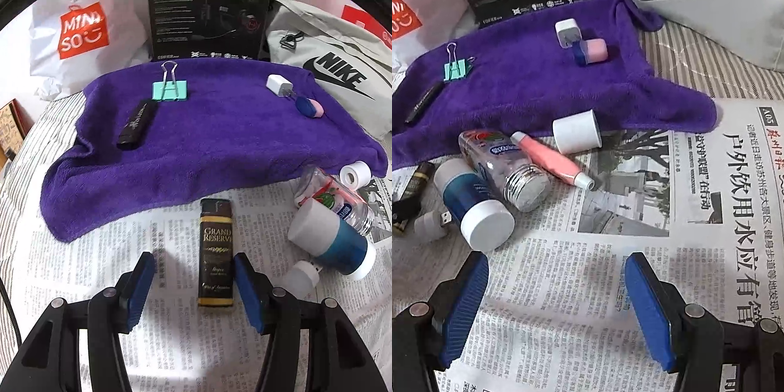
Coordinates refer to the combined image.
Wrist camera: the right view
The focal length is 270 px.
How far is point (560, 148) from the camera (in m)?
0.197
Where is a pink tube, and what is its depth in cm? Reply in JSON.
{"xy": [551, 161], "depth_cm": 19.8}
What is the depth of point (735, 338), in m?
0.063
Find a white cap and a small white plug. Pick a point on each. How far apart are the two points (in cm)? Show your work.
White cap: at (576, 132), depth ≈ 18.9 cm
Small white plug: at (433, 224), depth ≈ 19.1 cm
Difference in the image plane ≈ 12.9 cm
Depth difference = 19.1 - 18.9 = 0.2 cm
Straight-line distance = √(difference in the image plane² + depth difference²) = √(12.9² + 0.2²) = 12.9 cm
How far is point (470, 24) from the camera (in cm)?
41.8
